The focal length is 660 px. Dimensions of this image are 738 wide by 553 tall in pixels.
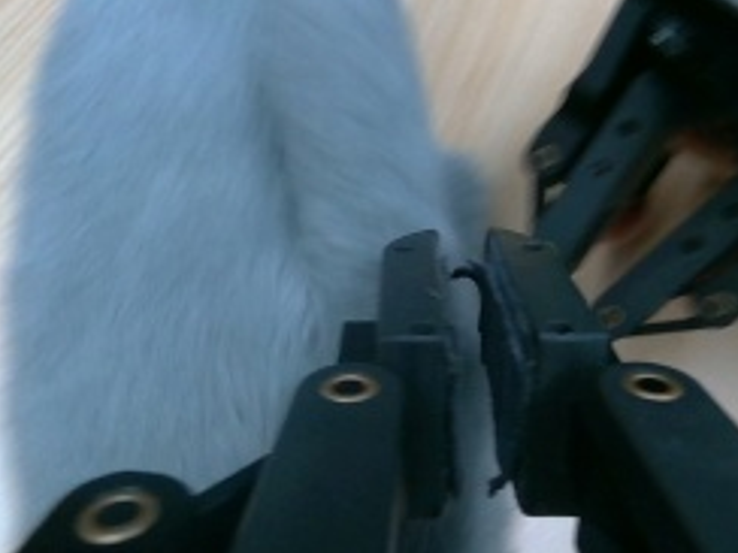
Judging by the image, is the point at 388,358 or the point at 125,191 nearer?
the point at 388,358

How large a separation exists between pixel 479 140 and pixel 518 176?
0.02 metres

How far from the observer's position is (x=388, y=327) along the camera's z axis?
0.09 metres

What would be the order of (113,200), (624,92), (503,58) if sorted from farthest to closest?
(503,58), (113,200), (624,92)

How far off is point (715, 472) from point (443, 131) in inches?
7.31

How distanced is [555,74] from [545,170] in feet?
0.37

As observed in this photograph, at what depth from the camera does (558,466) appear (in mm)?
82

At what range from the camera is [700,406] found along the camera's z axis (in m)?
0.07

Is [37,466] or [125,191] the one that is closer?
[37,466]

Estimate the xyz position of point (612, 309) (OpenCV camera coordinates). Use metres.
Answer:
(0.055, 0.007, 0.144)

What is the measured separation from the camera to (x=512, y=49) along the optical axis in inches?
9.91

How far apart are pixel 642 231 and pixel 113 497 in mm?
190

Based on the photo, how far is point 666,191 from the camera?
0.21 meters

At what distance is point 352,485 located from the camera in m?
0.06

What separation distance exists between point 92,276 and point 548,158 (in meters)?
0.13

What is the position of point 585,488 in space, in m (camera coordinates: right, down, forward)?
(0.027, 0.026, 0.078)

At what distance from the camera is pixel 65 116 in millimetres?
215

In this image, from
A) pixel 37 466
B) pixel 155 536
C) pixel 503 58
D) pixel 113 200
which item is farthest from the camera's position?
pixel 503 58

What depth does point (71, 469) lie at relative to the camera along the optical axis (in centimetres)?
16.8

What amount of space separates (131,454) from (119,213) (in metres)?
0.07

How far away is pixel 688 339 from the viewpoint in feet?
0.66

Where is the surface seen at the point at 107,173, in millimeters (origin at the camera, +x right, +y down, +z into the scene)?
(-78, -31, 204)

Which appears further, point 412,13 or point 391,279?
point 412,13
